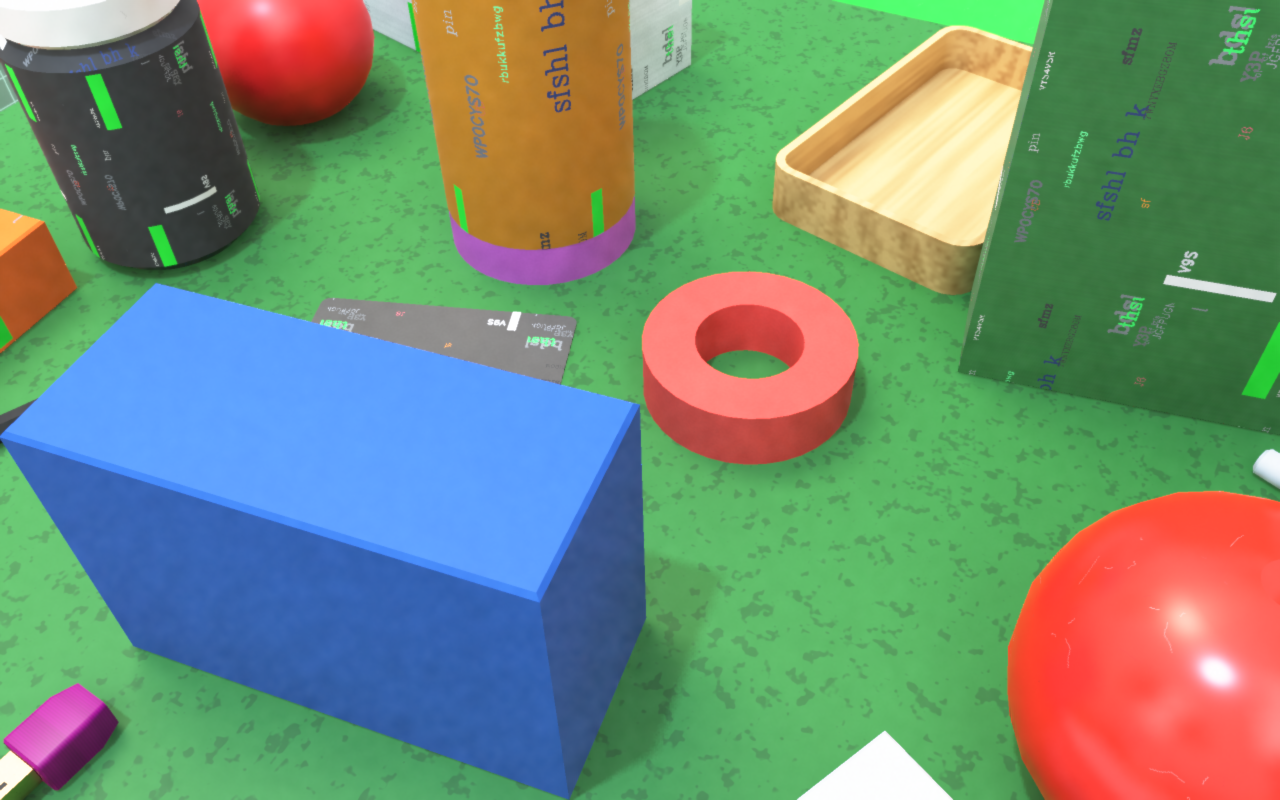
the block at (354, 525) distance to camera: 8.1 in
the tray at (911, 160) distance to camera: 16.4 in
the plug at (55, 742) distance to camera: 9.9 in
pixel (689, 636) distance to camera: 11.0 in
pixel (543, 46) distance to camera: 12.4 in
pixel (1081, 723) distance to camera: 8.1 in
